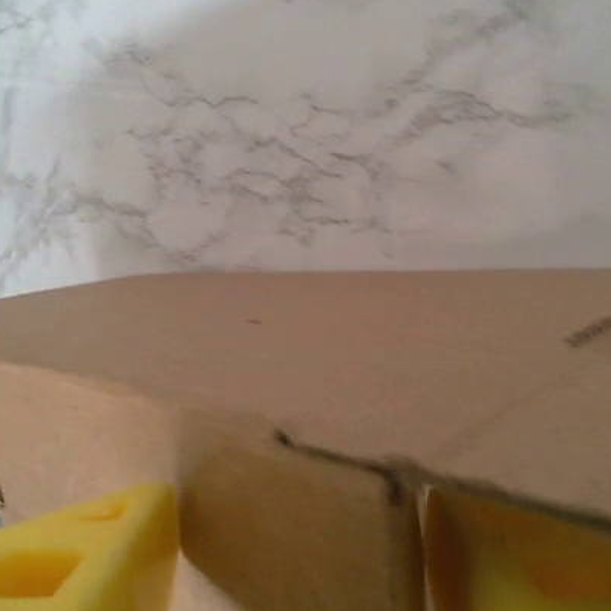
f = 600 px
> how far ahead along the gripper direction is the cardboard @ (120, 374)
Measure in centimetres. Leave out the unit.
3.5
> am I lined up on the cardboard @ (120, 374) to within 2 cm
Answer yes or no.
No.
